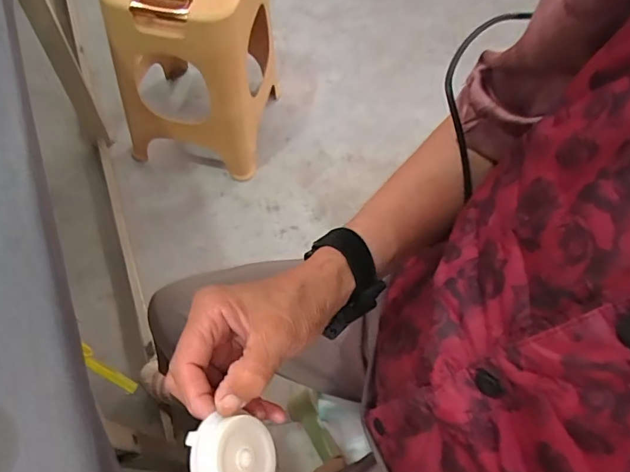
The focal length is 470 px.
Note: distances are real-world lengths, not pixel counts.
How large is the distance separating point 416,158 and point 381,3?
1.47 m

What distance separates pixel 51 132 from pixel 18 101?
0.92 metres

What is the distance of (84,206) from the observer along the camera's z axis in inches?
46.92

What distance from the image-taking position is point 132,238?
45.95 inches

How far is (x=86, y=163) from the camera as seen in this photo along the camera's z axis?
4.237 ft

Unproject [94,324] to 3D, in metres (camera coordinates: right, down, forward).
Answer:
(-0.533, 0.213, 1.060)

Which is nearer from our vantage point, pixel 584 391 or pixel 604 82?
pixel 584 391

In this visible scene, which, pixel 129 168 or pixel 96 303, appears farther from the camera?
pixel 129 168

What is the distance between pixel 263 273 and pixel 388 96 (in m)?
1.08

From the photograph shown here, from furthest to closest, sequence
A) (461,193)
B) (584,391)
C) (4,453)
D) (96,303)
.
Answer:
(96,303) > (461,193) > (4,453) > (584,391)

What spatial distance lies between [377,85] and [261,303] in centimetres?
135.1

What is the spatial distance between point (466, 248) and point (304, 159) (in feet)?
3.37

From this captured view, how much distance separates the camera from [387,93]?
5.014ft

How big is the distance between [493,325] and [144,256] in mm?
1014

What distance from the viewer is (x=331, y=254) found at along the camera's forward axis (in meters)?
0.34

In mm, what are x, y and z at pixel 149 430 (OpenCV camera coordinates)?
(-362, 426, 961)

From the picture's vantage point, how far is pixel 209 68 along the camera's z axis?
41.42 inches

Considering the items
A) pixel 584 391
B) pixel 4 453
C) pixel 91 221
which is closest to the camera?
pixel 584 391

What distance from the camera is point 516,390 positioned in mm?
251

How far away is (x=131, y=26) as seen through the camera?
0.94 meters

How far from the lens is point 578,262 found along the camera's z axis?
22.6 centimetres

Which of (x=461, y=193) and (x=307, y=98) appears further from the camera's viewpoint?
(x=307, y=98)

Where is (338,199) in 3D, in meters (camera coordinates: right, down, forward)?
(0.054, -0.098, 1.346)
